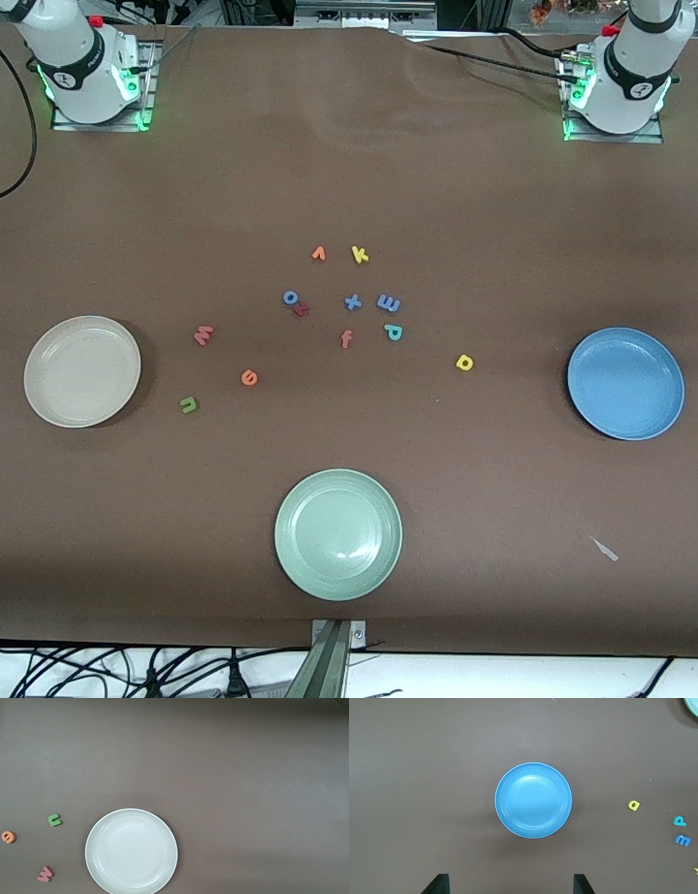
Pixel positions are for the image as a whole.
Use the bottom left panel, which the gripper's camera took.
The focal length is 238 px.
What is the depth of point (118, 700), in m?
0.502
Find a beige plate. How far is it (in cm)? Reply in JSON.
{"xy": [131, 853], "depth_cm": 53.0}
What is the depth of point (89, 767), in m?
0.515
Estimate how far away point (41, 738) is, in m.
0.508
